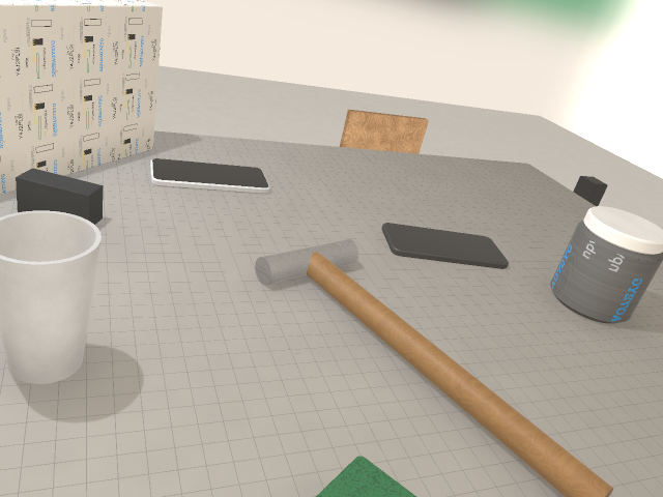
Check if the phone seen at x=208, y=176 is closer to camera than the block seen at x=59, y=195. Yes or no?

No.

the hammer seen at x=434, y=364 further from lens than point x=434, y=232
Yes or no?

No.

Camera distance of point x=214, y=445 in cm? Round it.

36 centimetres.

